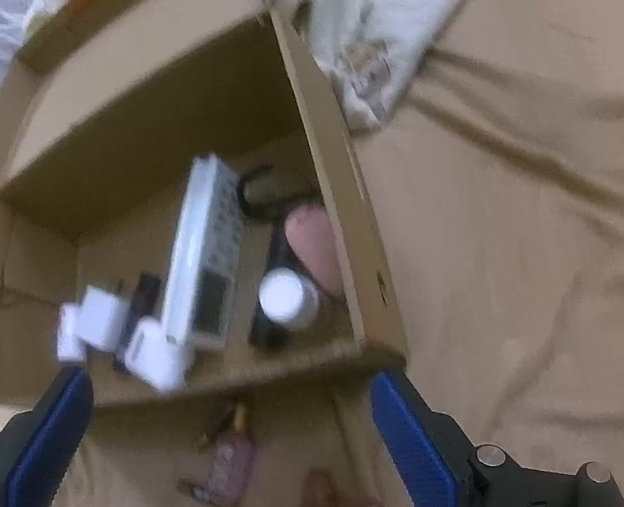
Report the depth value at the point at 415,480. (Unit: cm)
Approximately 8.4 centimetres
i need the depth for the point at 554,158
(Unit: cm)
Approximately 20.2 centimetres
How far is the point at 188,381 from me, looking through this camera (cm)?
Approximately 25.5 centimetres
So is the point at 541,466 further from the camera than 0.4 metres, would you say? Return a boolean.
False
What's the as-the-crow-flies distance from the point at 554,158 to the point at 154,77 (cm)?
Approximately 23.6 centimetres
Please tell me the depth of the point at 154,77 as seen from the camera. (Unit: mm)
Approximately 217 millimetres
